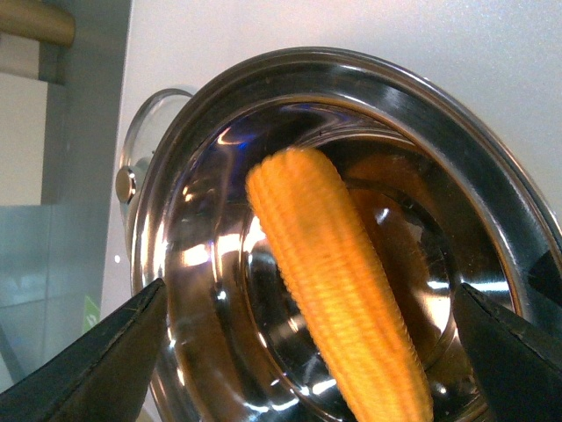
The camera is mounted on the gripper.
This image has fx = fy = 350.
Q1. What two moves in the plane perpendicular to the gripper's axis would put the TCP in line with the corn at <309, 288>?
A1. It's 7 mm right and 56 mm down in the gripper's frame.

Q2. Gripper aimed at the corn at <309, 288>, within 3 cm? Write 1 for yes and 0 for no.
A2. 0

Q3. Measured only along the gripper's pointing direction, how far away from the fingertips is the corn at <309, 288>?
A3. About 65 mm along the axis.

